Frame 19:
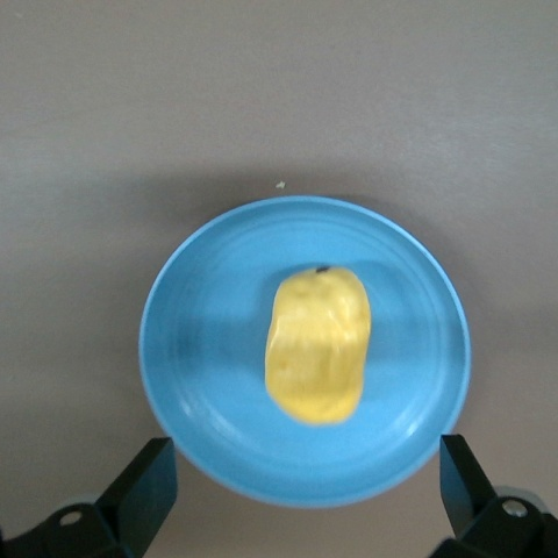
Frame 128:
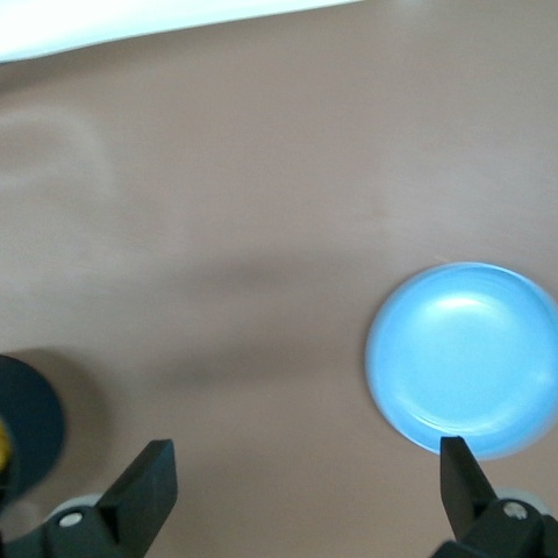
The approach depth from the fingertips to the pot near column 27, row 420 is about twenty-six centimetres.
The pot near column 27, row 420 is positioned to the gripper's left.
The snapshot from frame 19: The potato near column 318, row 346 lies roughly eight centimetres from the fingertips.
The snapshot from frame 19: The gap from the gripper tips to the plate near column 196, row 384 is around fifteen centimetres.
